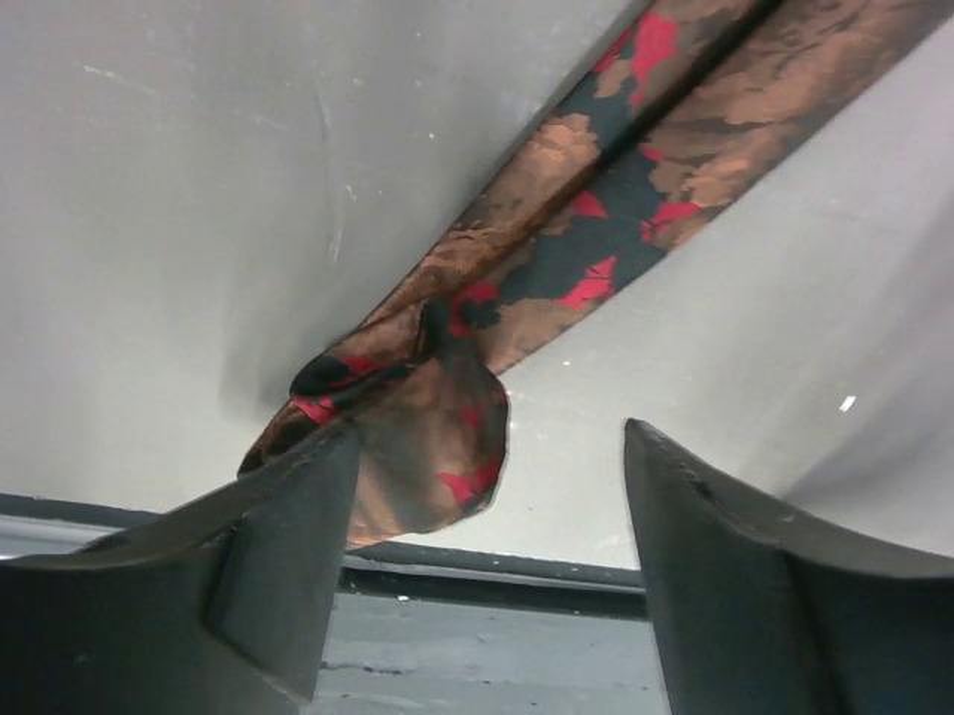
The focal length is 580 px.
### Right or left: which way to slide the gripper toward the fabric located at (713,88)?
Right, that's it.

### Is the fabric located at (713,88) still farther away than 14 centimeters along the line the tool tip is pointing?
No.

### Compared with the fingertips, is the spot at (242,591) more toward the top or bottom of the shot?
The spot at (242,591) is nearer the bottom of the shot than the fingertips.

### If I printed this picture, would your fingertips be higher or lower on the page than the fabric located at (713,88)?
In the picture, the fingertips appear lower than the fabric located at (713,88).

